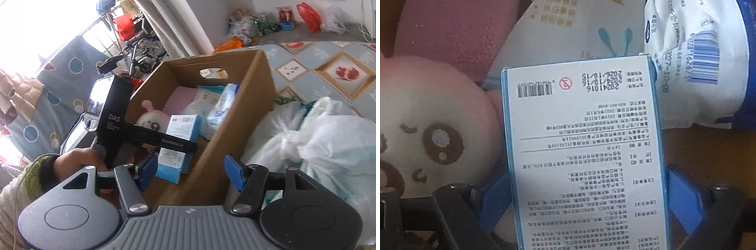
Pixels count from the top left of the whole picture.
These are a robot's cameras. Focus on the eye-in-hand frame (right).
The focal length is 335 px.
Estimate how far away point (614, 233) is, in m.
0.12
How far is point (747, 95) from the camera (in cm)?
16.1
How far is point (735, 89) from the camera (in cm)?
16.0
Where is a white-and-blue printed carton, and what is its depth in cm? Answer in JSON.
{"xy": [582, 145], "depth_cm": 12.9}
